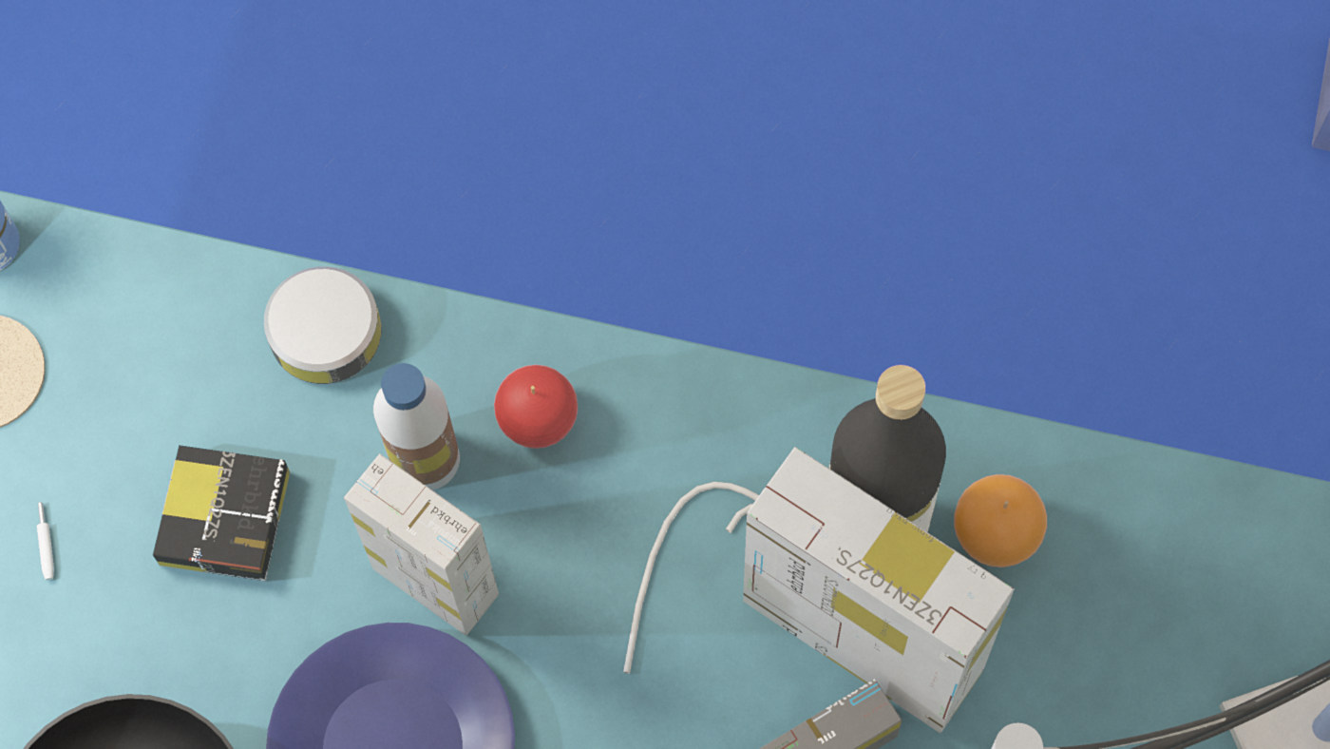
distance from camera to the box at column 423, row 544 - 172 cm.
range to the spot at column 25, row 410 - 193 cm.
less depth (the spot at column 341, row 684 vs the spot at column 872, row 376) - The spot at column 341, row 684.
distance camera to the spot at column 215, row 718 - 185 cm.
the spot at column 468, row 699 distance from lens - 184 cm.
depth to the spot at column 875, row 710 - 179 cm.
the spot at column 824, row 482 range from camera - 169 cm.
